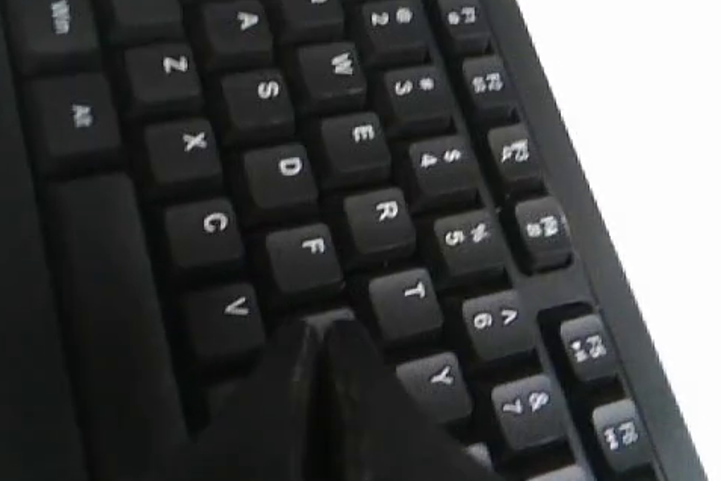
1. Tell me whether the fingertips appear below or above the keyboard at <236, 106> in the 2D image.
below
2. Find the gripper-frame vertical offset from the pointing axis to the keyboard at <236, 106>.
3.6 cm up
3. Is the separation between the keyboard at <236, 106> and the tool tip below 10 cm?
yep
